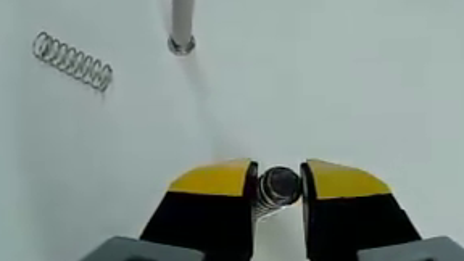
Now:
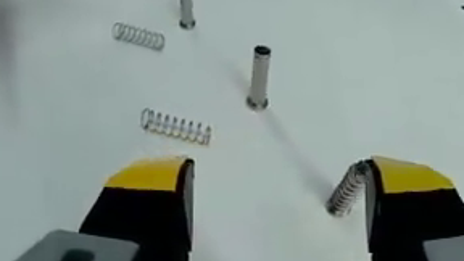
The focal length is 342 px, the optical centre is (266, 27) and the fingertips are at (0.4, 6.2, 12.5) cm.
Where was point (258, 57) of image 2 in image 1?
out of view
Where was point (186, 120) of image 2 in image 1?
[84, 53]
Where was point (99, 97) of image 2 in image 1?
[4, 13]
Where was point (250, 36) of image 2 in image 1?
out of view
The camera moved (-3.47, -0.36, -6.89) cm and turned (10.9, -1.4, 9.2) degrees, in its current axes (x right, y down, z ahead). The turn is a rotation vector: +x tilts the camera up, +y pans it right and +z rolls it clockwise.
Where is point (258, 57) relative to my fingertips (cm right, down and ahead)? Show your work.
In image 1: out of view, so can't triangulate
Depth by eye ≈ 23.7 cm
Right of the camera = (x − centre x) × depth / focal length = (258 − 266) × 23.7 / 342 = -0.6 cm
Down from the camera = (y − centre y) × depth / focal length = (57 − 27) × 23.7 / 342 = 2.1 cm
From the fingertips = (right, down, depth) − fingertips = (-0.6, 2.1, 23.7) − (0.4, 6.2, 12.5) = (-1.0, -4.1, 11.2) cm
Is that point where the fingertips would close? no
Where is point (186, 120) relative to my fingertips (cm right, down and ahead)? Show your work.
In image 1: (84, 53)
Lens distortion: too large to triangulate
Depth by eye ≈ 25.3 cm
Right of the camera ≈ -6.3 cm
Down from the camera ≈ 7.2 cm
From the fingertips = (right, down, depth) − fingertips = (-6.3, 7.2, 25.3) − (0.4, 6.2, 12.5) = (-6.7, 1.0, 12.8) cm
Is that point where the fingertips would close? no
